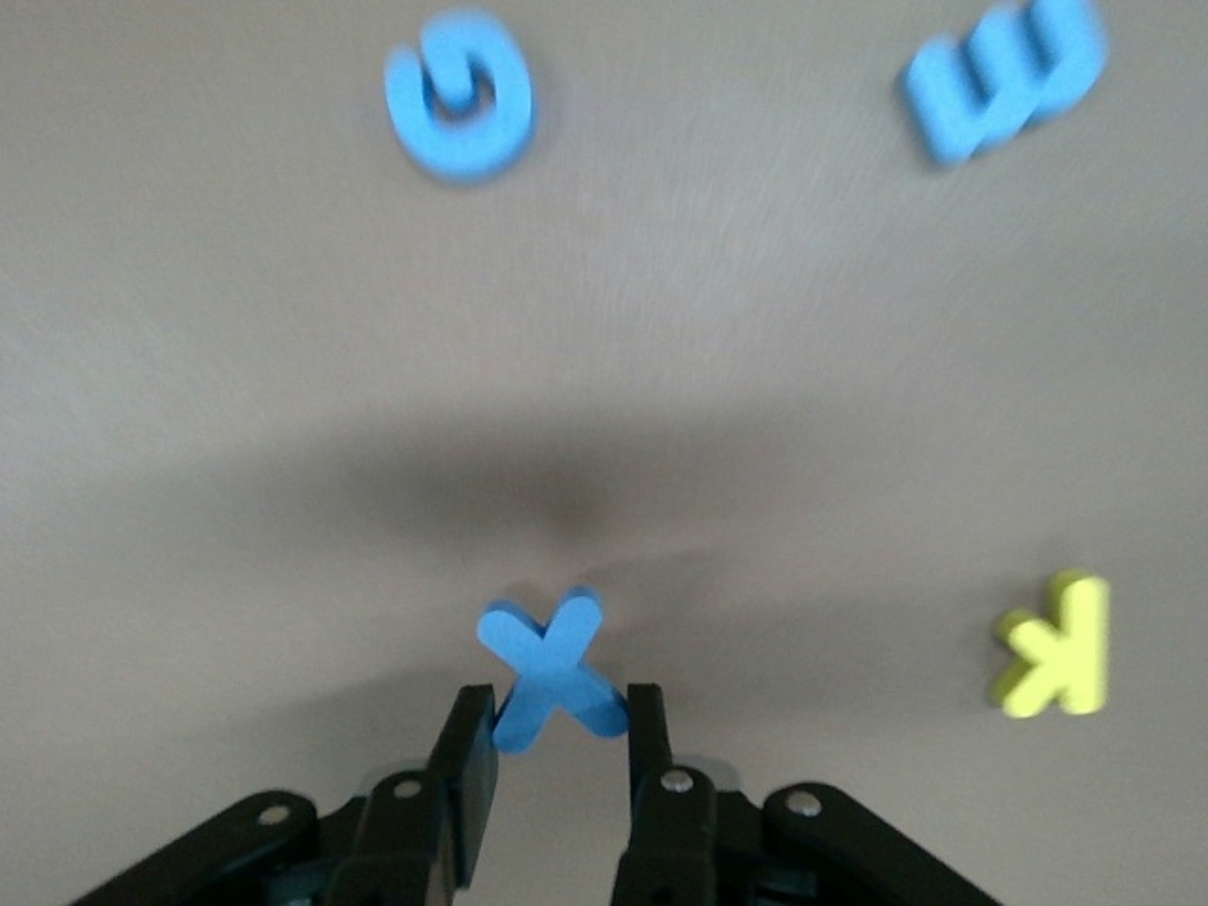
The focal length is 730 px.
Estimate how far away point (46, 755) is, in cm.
17.8
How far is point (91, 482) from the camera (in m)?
0.166
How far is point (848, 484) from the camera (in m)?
0.160
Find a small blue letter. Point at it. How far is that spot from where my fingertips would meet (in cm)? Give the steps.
Where the fingertips would meet: at (560, 721), depth ≈ 16.4 cm
Small blue letter: at (467, 46), depth ≈ 14.4 cm
Forward = object depth − fingertip depth = 14.4 − 16.4 = -2.0 cm
Right of the fingertips ≈ -1.7 cm
Down from the fingertips ≈ -14.1 cm
Straight-line distance = √(forward² + right² + down²) = √((-2.0)² + (-1.7)² + (-14.1)²) = 14.3 cm
